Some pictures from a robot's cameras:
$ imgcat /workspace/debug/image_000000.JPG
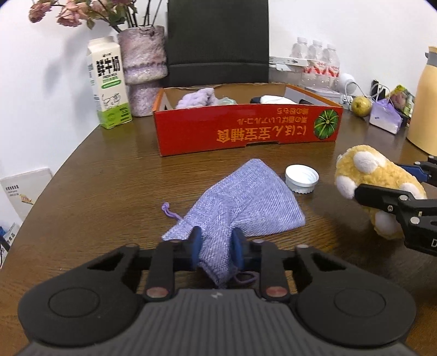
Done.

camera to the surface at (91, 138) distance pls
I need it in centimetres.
40.1
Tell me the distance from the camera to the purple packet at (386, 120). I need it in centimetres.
42.3
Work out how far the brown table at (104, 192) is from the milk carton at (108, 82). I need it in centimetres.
30.7
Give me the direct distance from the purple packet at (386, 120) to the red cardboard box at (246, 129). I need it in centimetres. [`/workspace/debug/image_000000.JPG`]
48.1
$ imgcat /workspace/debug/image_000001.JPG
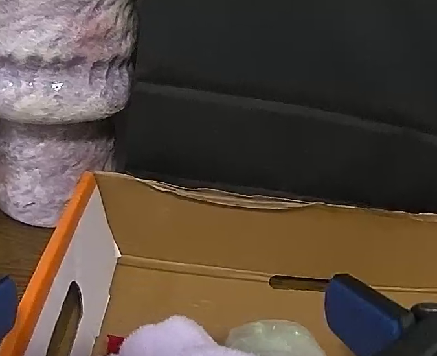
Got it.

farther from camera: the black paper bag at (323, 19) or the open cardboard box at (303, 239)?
open cardboard box
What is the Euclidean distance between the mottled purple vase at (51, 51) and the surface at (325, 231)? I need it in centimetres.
21.9
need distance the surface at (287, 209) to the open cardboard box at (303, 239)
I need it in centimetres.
2.8
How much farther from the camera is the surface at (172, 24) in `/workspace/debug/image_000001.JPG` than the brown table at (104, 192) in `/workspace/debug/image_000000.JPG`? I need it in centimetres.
6.0
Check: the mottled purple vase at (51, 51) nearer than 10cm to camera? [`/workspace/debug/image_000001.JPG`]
no
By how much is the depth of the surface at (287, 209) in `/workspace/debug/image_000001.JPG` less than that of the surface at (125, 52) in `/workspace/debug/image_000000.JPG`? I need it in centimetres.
6.0
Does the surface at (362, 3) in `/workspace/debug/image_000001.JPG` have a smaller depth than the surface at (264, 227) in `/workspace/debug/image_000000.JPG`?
no
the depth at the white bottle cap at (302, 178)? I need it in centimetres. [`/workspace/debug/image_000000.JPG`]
21.9
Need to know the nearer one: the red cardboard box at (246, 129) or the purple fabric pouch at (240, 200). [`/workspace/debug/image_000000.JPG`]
purple fabric pouch
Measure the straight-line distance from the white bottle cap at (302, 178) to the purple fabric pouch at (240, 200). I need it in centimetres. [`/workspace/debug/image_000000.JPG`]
8.4
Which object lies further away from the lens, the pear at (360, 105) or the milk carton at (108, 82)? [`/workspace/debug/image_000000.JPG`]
pear
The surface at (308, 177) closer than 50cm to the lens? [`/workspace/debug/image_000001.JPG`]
yes
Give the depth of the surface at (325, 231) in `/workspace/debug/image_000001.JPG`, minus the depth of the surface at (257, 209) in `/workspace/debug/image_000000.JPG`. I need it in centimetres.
15.4
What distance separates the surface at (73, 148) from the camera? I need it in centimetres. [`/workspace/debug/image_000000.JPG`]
61.0
